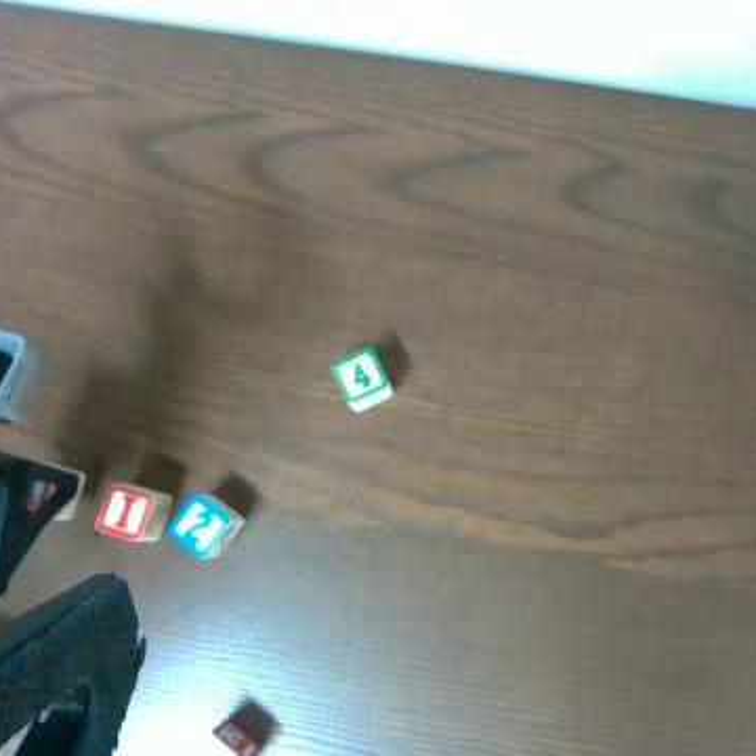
More than 4.9 centimetres wide: is that true of the block at (204, 526)?
A) No
B) Yes
A) No
